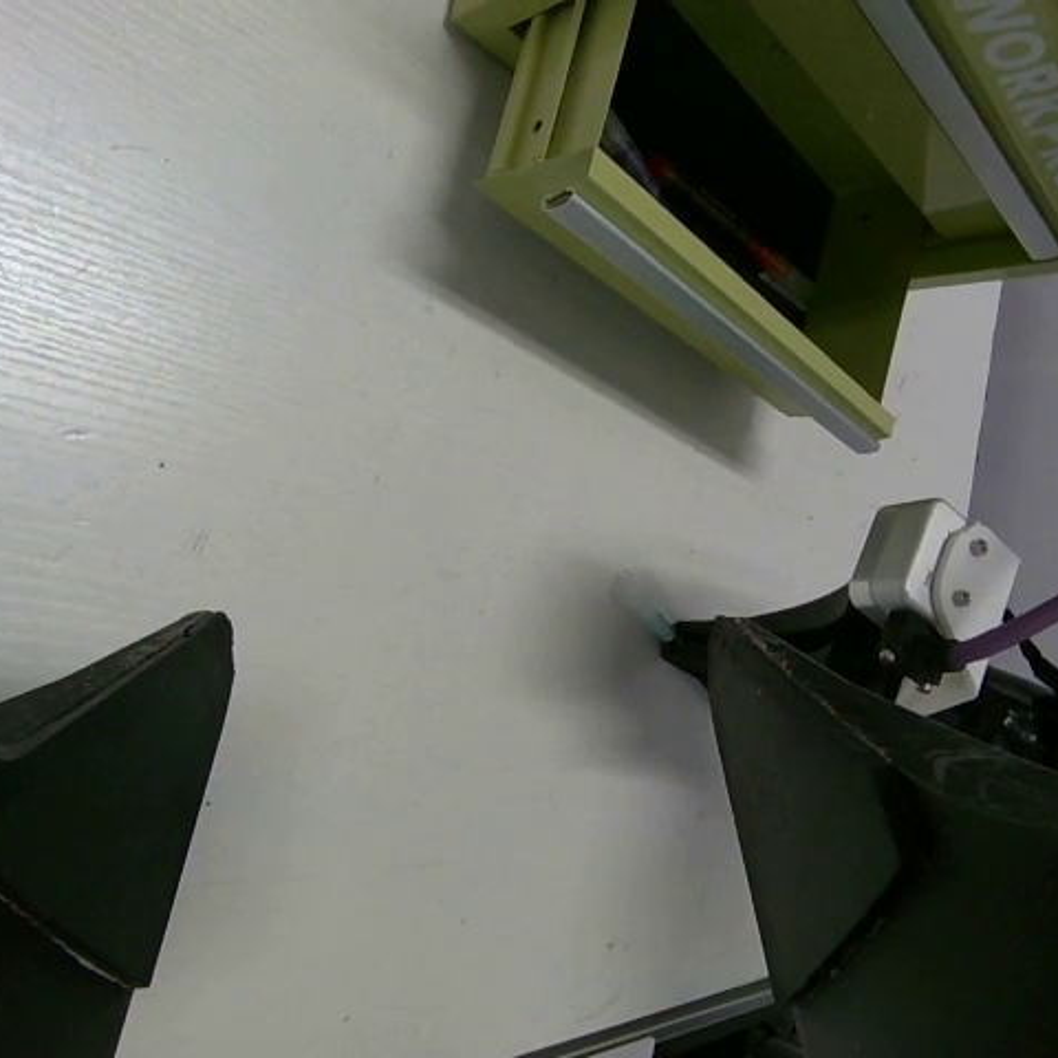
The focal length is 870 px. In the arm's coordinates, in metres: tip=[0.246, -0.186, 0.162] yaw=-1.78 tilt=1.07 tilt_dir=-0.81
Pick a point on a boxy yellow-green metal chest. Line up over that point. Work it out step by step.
Boxy yellow-green metal chest: pixel (761, 166)
Where the gripper would land: (123, 567)
Gap right in the picture ≈ 0.295 m
Gap up in the picture ≈ 0.175 m
Picture right, in the arm's axes = (cos(yaw), sin(yaw)) = (cos(-1.78), sin(-1.78)) = (-0.208, -0.978)
Picture up, in the arm's axes = (-sin(yaw), cos(yaw)) = (0.978, -0.208)
Move = gap right · picture right + gap up · picture up = 0.295 · (-0.208, -0.978) + 0.175 · (0.978, -0.208) = (0.110, -0.325) m
New position = tip + move = (0.246, -0.186) + (0.110, -0.325) = (0.356, -0.511) m
Distance to move = √(0.110² + (-0.325)²) = 0.343 m
Lined up to begin with (within 0.02 m)? 0.343 ≥ 0.02, so no
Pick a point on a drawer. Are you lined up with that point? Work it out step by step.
Drawer: pixel (761, 232)
Where the gripper would land: (123, 567)
Gap right in the picture ≈ 0.298 m
Gap up in the picture ≈ 0.145 m
Picture right, in the arm's axes = (cos(yaw), sin(yaw)) = (cos(-1.78), sin(-1.78)) = (-0.208, -0.978)
Picture up, in the arm's axes = (-sin(yaw), cos(yaw)) = (0.978, -0.208)
Move = gap right · picture right + gap up · picture up = 0.298 · (-0.208, -0.978) + 0.145 · (0.978, -0.208) = (0.080, -0.322) m
New position = tip + move = (0.246, -0.186) + (0.080, -0.322) = (0.326, -0.508) m
Distance to move = √(0.080² + (-0.322)²) = 0.332 m
Lined up (within 0.02 m)? 0.332 ≥ 0.02, so no
